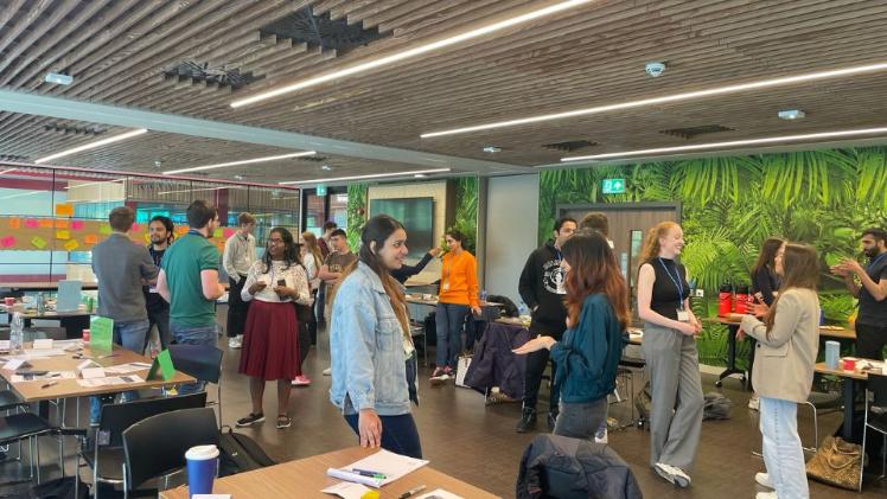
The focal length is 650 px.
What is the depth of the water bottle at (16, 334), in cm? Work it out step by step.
Edge pixels: (17, 311), (16, 352)
Physical size ≈ 27.0 cm
Size in the image = √((17 - 16)² + (352 - 311)²) = 41 px
Distance from the camera = focal length × physical size / size in the image = 650 × 27.0 / 41 = 428.0 cm
